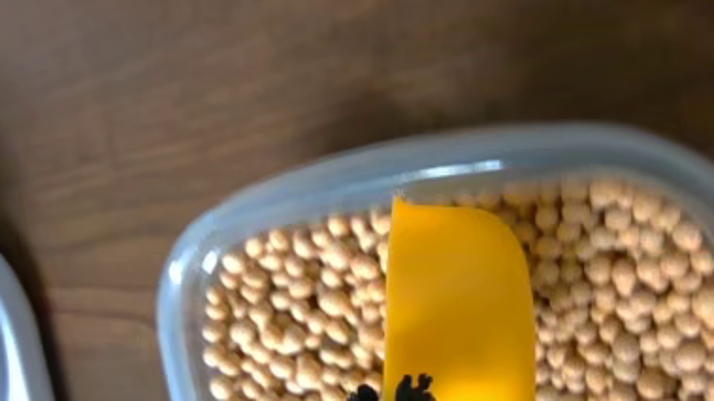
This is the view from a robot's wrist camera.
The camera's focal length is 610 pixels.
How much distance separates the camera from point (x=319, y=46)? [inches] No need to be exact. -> 9 in
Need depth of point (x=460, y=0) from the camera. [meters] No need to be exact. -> 0.20 m
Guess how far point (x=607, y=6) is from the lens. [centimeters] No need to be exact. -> 18 cm
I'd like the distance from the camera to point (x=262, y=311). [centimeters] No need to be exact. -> 18 cm
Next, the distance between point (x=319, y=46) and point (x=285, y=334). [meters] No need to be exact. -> 0.11 m
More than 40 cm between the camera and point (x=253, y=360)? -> no
